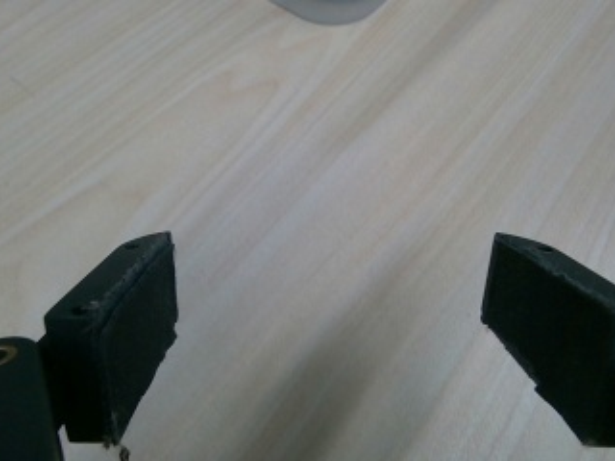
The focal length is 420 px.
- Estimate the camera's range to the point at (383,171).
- Estimated at 178 millimeters.
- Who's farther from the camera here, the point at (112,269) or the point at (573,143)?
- The point at (573,143), I'd say.
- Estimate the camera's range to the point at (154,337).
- 82 millimeters, roughly.
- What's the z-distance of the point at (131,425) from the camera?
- Approximately 134 millimeters.
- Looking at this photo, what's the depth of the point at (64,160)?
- Maybe 176 millimeters.
